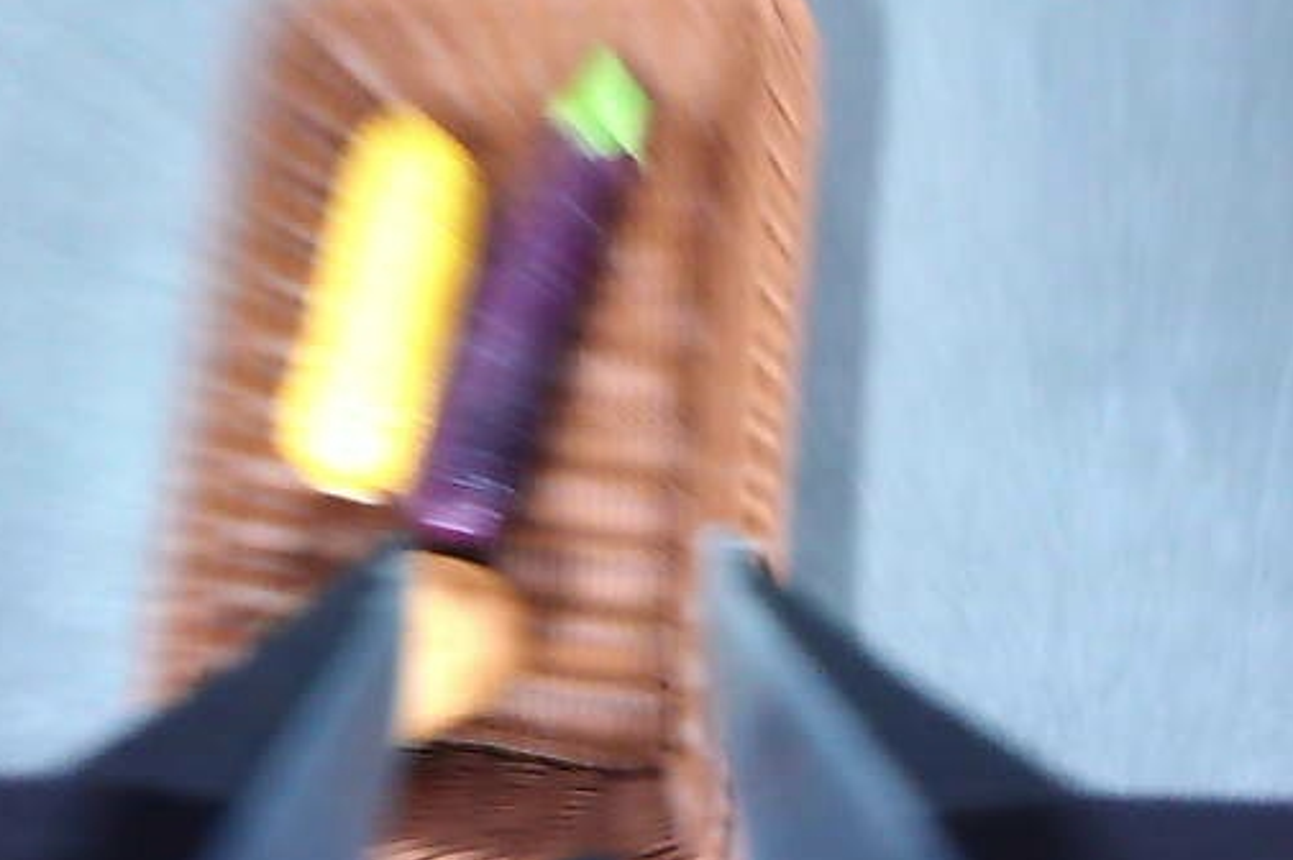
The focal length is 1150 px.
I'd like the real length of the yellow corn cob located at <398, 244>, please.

About 5.3 inches

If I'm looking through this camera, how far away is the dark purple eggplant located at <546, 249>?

About 15.3 inches

